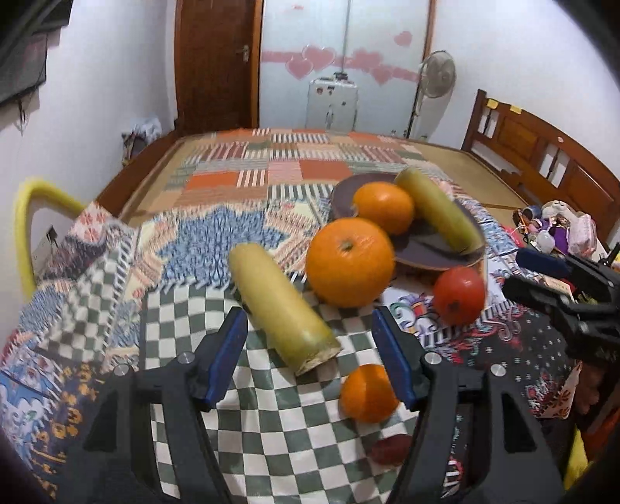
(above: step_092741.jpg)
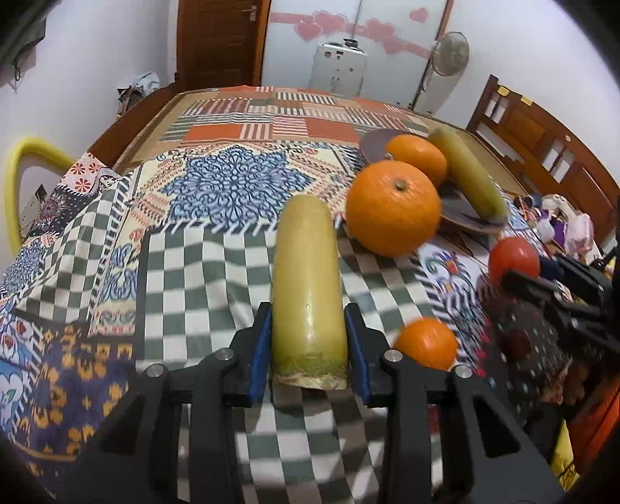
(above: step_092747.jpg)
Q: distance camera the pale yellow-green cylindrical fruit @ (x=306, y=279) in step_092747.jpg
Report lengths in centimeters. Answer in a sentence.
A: From where the picture was taken, the pale yellow-green cylindrical fruit @ (x=306, y=279) in step_092747.jpg is about 11.0 cm away.
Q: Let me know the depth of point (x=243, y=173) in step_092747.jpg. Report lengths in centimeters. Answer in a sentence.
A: From the lens, point (x=243, y=173) in step_092747.jpg is about 21.3 cm away.
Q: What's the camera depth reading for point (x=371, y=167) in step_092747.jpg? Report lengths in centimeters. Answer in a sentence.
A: The range from the camera to point (x=371, y=167) in step_092747.jpg is 14.7 cm.
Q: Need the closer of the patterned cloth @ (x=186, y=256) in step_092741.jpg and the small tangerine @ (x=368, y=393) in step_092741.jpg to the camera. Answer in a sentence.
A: Depth-wise, of the patterned cloth @ (x=186, y=256) in step_092741.jpg and the small tangerine @ (x=368, y=393) in step_092741.jpg, the nearer is the small tangerine.
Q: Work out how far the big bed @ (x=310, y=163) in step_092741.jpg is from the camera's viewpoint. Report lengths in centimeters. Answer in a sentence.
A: From where the picture was taken, the big bed @ (x=310, y=163) in step_092741.jpg is about 84.9 cm away.
